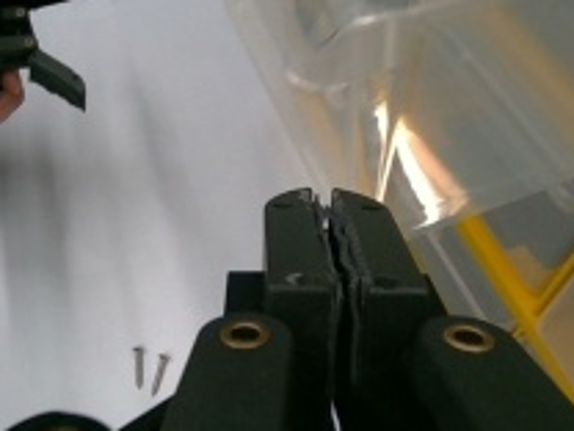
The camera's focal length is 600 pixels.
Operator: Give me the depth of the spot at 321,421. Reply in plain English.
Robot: That's 8.1cm.
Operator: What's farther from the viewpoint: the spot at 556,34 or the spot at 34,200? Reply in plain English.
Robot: The spot at 34,200 sits farther back.
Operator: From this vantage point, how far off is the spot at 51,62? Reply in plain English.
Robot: 34.6cm or so.
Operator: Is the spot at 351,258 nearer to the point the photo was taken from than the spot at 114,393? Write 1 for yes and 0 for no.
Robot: 1
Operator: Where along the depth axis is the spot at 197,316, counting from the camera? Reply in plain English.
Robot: The spot at 197,316 sits about 38.8cm away.
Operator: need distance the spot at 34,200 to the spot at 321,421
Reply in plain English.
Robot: Close to 41.0cm.
